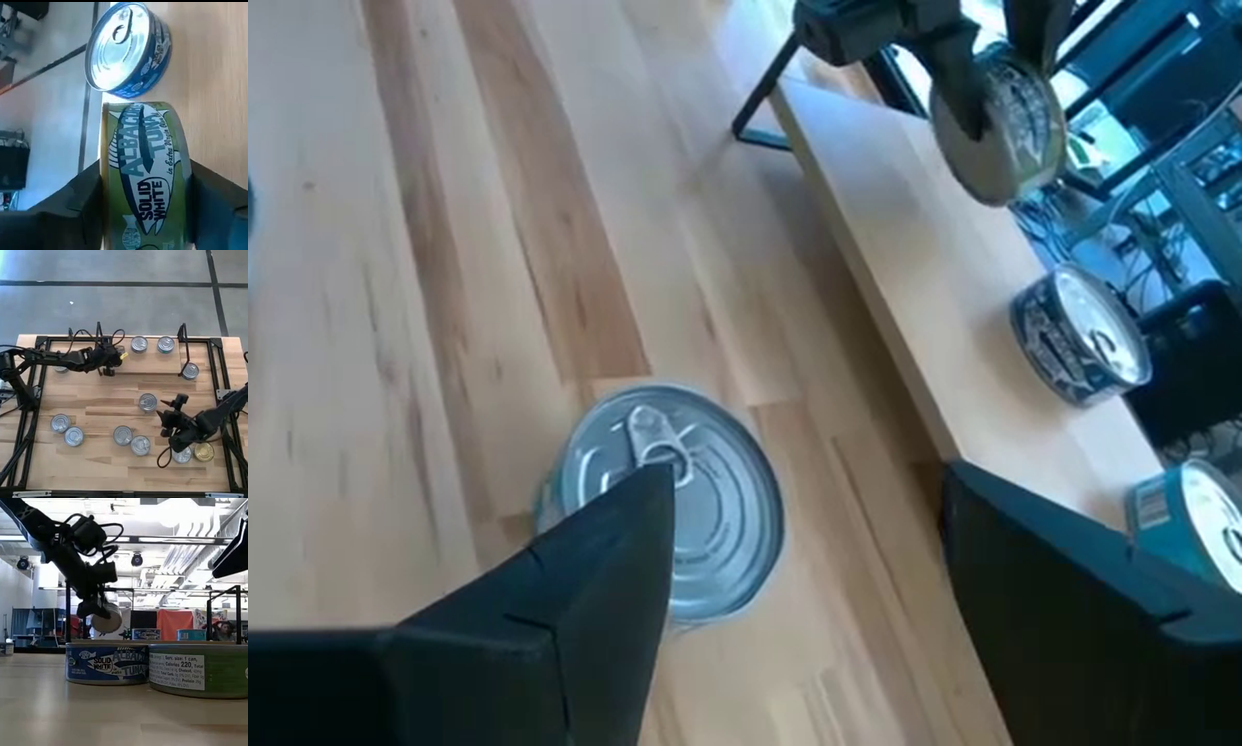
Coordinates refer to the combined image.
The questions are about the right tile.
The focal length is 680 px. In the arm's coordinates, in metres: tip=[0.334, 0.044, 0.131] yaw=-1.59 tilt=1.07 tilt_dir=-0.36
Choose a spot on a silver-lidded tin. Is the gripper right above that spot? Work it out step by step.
Silver-lidded tin: pixel (723, 513)
Spot straight below the gripper: (549, 661)
Error right in the image ≈ 0.045 m
Error up in the image ≈ 0.050 m
Image right, in the arm's axes = (cos(yaw), sin(yaw)) = (cos(-1.59), sin(-1.59)) = (-0.019, -1.000)
Image up, in the arm's axes = (-sin(yaw), cos(yaw)) = (1.000, -0.019)
Move = error right × image right + error up × image up = 0.045 × (-0.019, -1.000) + 0.050 × (1.000, -0.019) = (0.049, -0.046) m
Goal = tip + move = (0.334, 0.044) + (0.049, -0.046) = (0.383, -0.002) m
Distance to move = √(0.049² + (-0.046)²) = 0.067 m
Lined up (within 0.02 m)? 0.067 ≥ 0.02, so no
